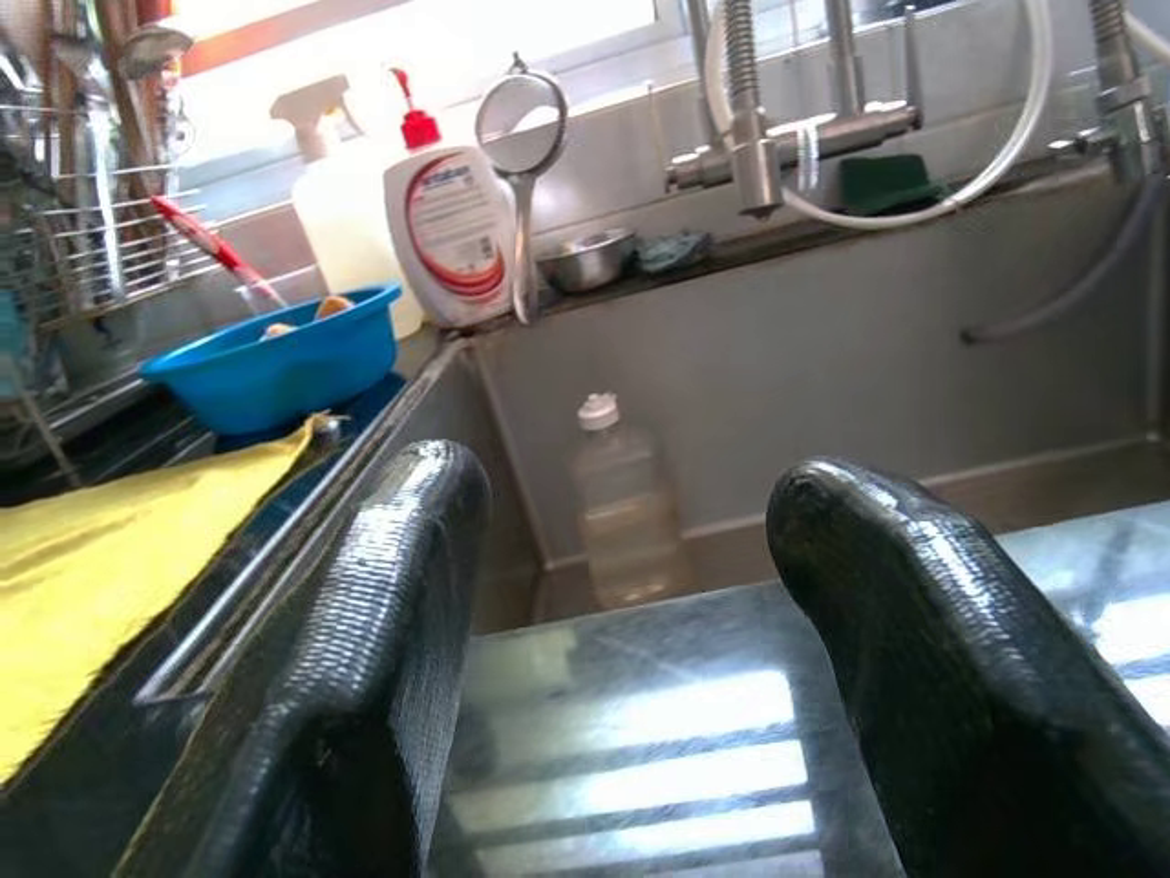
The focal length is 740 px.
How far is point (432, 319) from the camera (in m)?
0.597
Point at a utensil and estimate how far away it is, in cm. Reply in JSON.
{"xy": [521, 119], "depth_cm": 58.4}
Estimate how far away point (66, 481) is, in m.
0.463
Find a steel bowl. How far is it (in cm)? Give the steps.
Location: (587, 264)
Endpoints: (544, 278), (635, 247)
Apparent size = √((635 - 544)² + (278 - 247)²) = 96 px
Real size ≈ 7.5 cm
Distance = focal length · real size / apparent size = 740 · 7.5 / 96 = 57.8 cm
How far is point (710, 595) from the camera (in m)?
0.172
